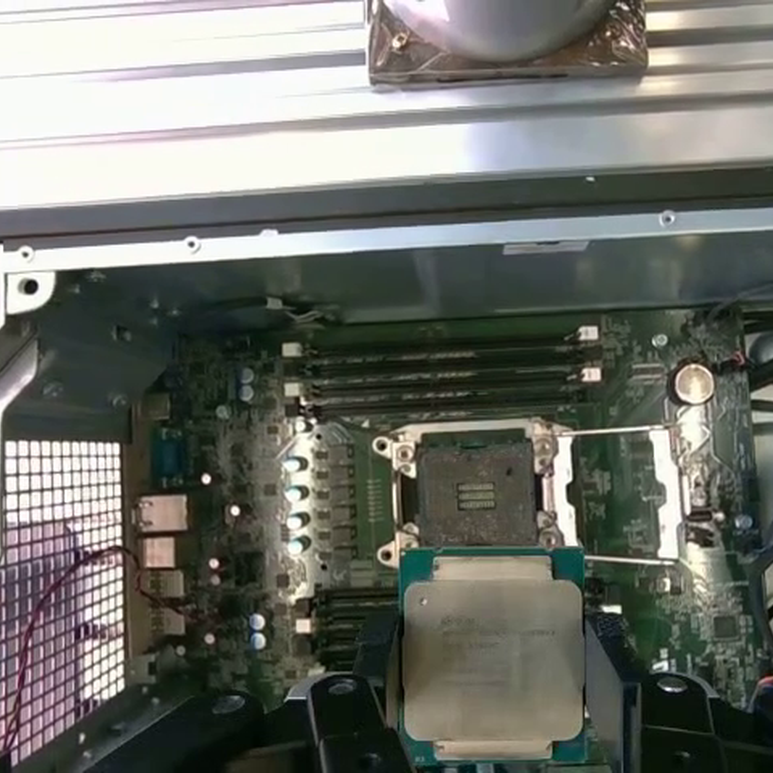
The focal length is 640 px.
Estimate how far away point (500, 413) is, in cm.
32.7
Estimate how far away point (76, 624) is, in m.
0.25
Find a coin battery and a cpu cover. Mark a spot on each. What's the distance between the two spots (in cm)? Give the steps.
Coin battery: at (693, 385), depth ≈ 32.3 cm
Cpu cover: at (625, 491), depth ≈ 32.4 cm
Difference across the image ≈ 6.4 cm
Depth difference = 32.4 - 32.3 = 0.1 cm
Total distance = √(difference across the image² + depth difference²) = √(6.4² + 0.1²) = 6.4 cm
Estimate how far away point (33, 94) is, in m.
0.33
